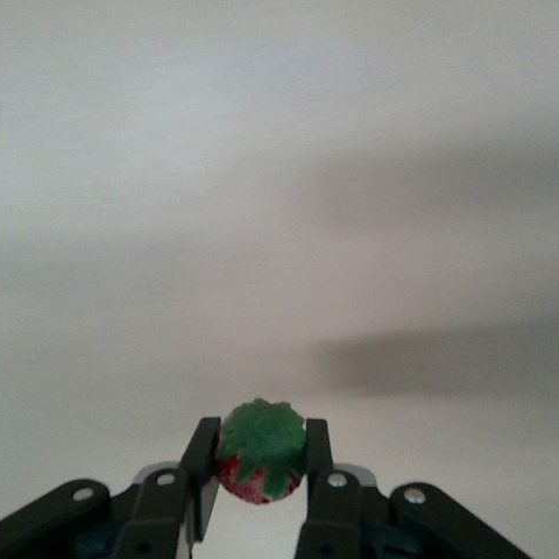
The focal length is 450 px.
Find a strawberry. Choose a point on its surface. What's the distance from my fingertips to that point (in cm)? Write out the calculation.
Where the fingertips would meet: at (265, 445), depth ~ 16.4 cm
Strawberry: at (260, 457), depth ~ 13.0 cm
Forward = object depth - fingertip depth = 13.0 - 16.4 = -3.4 cm
Right of the fingertips ~ 0.1 cm
Down from the fingertips ~ -0.9 cm
Straight-line distance = sqrt(forward**2 + right**2 + down**2) = sqrt((-3.4)**2 + 0.1**2 + (-0.9)**2) = 3.5 cm
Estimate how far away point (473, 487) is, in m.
0.227
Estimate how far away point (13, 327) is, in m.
0.251
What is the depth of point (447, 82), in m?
0.176
